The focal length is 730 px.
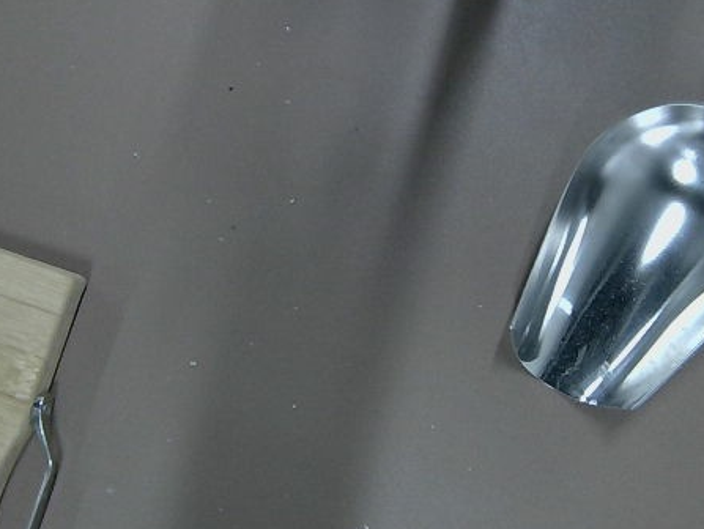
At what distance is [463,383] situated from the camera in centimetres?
36.5

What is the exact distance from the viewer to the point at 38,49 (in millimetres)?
393

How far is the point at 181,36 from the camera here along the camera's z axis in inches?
15.26

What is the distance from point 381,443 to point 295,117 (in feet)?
0.57

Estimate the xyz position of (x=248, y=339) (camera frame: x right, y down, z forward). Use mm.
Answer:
(-53, 38, 374)

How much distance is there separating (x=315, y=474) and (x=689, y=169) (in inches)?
9.15

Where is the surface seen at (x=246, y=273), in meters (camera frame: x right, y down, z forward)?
(-0.054, 0.004, 0.377)

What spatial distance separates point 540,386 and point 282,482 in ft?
0.45

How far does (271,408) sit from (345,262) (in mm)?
83

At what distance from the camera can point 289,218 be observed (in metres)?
0.38

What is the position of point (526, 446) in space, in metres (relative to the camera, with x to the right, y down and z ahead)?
(0.087, 0.090, 0.361)

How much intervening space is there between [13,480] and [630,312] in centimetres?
31.5

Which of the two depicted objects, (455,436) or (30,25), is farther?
(30,25)

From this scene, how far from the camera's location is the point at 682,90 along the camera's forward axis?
0.37 m

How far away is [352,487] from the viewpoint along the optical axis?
36.6 centimetres

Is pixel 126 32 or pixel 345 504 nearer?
pixel 345 504

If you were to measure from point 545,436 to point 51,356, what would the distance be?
0.25 meters

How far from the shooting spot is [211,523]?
36.9 centimetres

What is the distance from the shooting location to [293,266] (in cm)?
37.5

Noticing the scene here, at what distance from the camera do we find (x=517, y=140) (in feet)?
1.22
